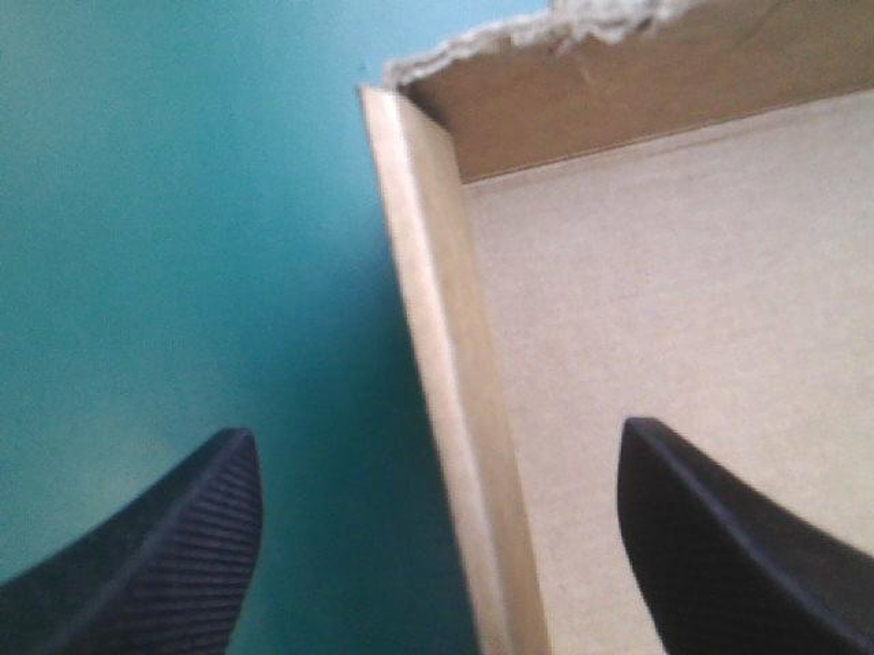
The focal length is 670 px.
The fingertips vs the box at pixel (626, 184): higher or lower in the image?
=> lower
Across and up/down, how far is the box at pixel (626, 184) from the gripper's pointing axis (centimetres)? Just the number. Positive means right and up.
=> (+5.2, +3.4)
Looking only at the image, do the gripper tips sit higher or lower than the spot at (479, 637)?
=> higher
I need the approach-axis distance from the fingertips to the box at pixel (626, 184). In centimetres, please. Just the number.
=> 8.2
